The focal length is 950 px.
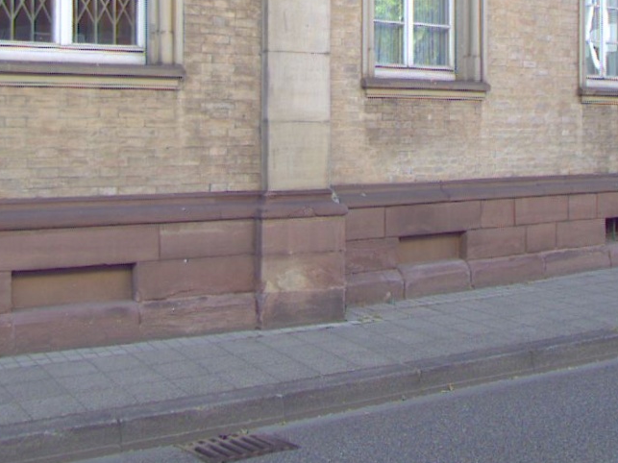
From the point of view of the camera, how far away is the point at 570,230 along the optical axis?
32.0 feet

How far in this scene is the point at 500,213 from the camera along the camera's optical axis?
900 cm

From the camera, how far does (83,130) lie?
6234 mm

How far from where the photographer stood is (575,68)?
31.7 ft

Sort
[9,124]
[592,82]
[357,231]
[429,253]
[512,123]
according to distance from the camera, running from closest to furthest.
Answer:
[9,124]
[357,231]
[429,253]
[512,123]
[592,82]

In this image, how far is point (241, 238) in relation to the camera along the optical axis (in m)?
6.84

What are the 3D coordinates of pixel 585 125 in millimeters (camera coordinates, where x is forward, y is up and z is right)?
(9872, 1065, 2861)

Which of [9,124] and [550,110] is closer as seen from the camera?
[9,124]

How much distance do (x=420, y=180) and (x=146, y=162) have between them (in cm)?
282

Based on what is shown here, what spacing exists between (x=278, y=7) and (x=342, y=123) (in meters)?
1.29

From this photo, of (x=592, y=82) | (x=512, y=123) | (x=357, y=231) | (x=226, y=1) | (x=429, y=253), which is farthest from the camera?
(x=592, y=82)

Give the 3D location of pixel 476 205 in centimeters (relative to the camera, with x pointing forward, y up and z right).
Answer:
(876, 25, 153)

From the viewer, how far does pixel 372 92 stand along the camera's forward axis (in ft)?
26.0

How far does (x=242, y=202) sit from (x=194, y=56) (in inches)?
41.9

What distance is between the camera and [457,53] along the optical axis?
342 inches

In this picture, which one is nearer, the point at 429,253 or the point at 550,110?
the point at 429,253

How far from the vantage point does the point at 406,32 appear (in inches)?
331

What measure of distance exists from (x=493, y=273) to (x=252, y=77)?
3243 mm

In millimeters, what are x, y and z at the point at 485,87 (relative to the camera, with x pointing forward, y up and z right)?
(8826, 1295, 1652)

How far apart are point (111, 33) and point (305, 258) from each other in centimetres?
231

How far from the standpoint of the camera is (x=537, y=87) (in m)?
9.35

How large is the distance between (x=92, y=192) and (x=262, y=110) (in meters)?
1.36

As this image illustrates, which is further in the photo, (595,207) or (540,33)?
(595,207)
